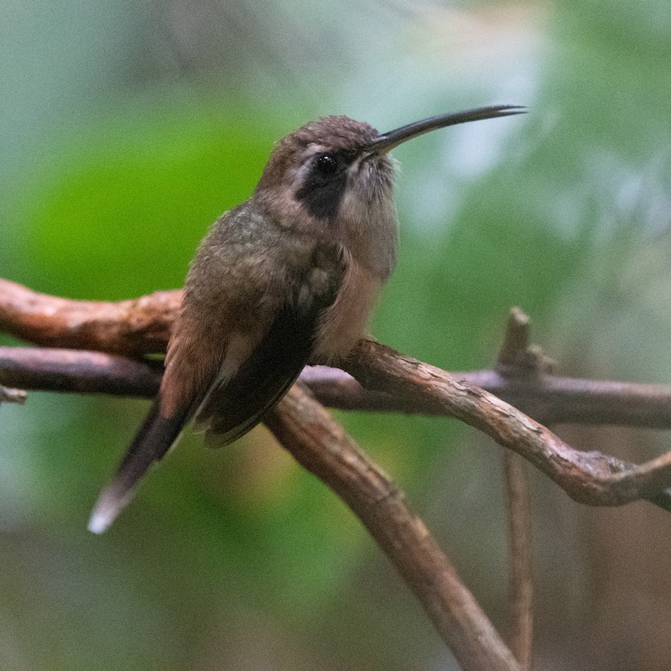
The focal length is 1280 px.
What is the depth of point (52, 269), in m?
0.254
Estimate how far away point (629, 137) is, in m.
0.253
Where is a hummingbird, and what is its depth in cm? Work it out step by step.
Location: (277, 286)
Endpoints: (98, 530), (497, 105)
Span in pixels = √((497 − 98)² + (530 − 105)²) = 583 px
True span ≈ 8.8 cm
Distance = focal length × true span ÷ span in pixels = 1280 × 8.8 ÷ 583 = 19.3 cm
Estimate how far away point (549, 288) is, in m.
0.237
